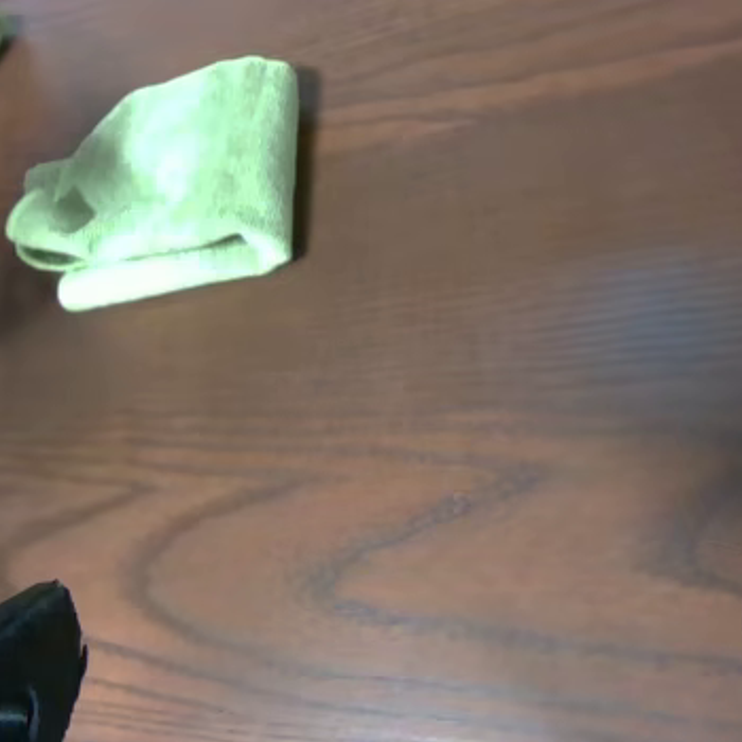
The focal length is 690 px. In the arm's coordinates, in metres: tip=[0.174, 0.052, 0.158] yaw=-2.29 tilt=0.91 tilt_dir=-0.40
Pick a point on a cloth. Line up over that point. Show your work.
Cloth: pixel (155, 217)
Where the gripper would land: (576, 661)
Error right in the image ≈ -0.182 m
Error up in the image ≈ 0.206 m
Image right, in the arm's axes = (cos(yaw), sin(yaw)) = (cos(-2.29), sin(-2.29)) = (-0.659, -0.752)
Image up, in the arm's axes = (-sin(yaw), cos(yaw)) = (0.752, -0.659)
Move = error right × image right + error up × image up = -0.182 × (-0.659, -0.752) + 0.206 × (0.752, -0.659) = (0.275, 0.001) m
Goal = tip + move = (0.174, 0.052) + (0.275, 0.001) = (0.449, 0.053) m
Length of the move = √(0.275² + 0.001²) = 0.275 m
Lined up before the move (within 0.02 m)? 0.275 ≥ 0.02, so no
